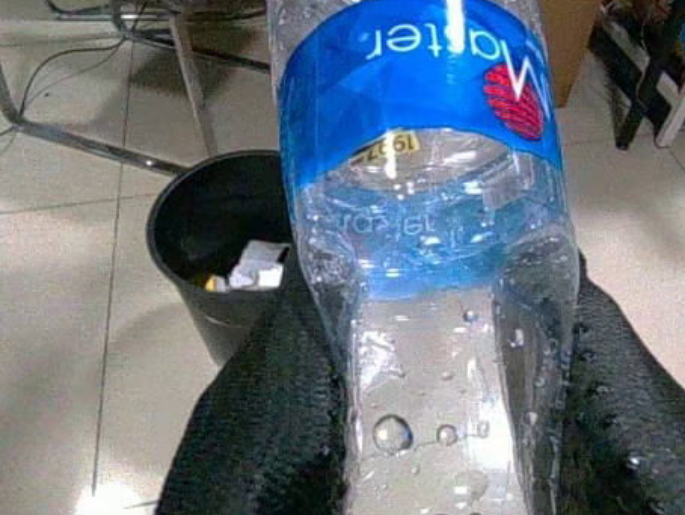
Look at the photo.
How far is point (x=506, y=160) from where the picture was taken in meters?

0.078

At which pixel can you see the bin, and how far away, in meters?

(x=228, y=242), 0.904 m

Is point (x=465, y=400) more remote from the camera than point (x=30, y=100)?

No.

